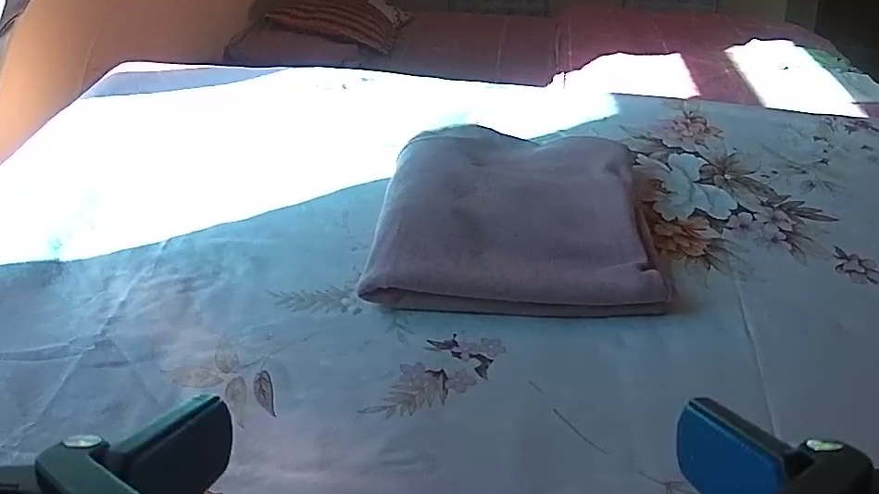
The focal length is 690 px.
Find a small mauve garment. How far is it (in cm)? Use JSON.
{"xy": [514, 228], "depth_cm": 56.2}
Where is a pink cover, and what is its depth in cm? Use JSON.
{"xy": [642, 43], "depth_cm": 195.5}
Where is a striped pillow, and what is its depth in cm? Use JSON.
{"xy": [336, 19], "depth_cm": 193.6}
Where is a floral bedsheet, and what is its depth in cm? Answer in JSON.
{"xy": [105, 316], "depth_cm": 51.9}
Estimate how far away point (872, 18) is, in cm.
303.2
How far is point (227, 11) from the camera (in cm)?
185.8
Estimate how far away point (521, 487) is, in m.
0.394
